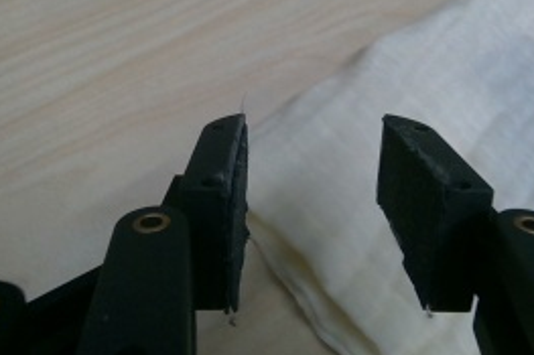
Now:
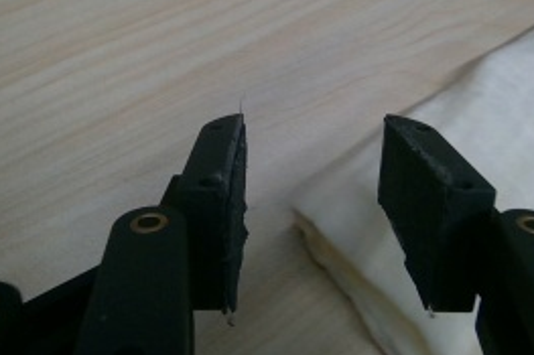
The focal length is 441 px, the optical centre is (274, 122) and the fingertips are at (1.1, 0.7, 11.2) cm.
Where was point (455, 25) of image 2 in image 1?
[354, 14]
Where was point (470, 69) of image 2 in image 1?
[362, 50]
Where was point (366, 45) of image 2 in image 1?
[278, 35]
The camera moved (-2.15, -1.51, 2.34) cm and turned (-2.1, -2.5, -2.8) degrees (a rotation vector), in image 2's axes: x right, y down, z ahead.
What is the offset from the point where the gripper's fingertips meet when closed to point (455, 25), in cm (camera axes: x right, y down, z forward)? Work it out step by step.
Same point in image 1: (354, 14)
Lens distortion: small
Without the rotation = (354, 14) rotated by (2.1, 2.5, 2.8) degrees = (381, 0)
Parallax in x = 381 - 455 = -74 px
Pixels from centre = 381 - 274 = 107 px
Depth = (focal length * move right - pixels from centre * move ahead) / parallax = (441 * (-2.15) - 107 * 2.34) / (-74) = (-948.15 - 250.38) / (-74) = -1198.53 / (-74) = 16.2 cm
Right of the camera = (x - centre x) * depth / focal length = (455 - 274) * 16.2 / 441 = 6.6 cm
Down from the camera = (y - centre y) * depth / focal length = (25 - 122) * 16.2 / 441 = -3.6 cm
From the fingertips = (right, down, depth) - fingertips = (6.6, -3.6, 16.2) - (1.1, 0.7, 11.2) = (5.5, -4.3, 5.0) cm
Between the fingers? no
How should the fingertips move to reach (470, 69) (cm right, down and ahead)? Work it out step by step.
Same point in image 1: (362, 50)
Lens distortion: small
Without the rotation = (362, 50) rotated by (2.1, 2.5, 2.8) degrees = (387, 37)
Parallax in x = 387 - 470 = -83 px
Pixels from centre = 387 - 274 = 113 px
Depth = (focal length * move right - pixels from centre * move ahead) / parallax = (441 * (-2.15) - 113 * 2.34) / (-83) = (-948.15 - 264.42) / (-83) = -1212.57 / (-83) = 14.6 cm
Right of the camera = (x - centre x) * depth / focal length = (470 - 274) * 14.6 / 441 = 6.5 cm
Down from the camera = (y - centre y) * depth / focal length = (69 - 122) * 14.6 / 441 = -1.8 cm
From the fingertips = (right, down, depth) - fingertips = (6.5, -1.8, 14.6) - (1.1, 0.7, 11.2) = (5.4, -2.5, 3.4) cm
Between the fingers? no
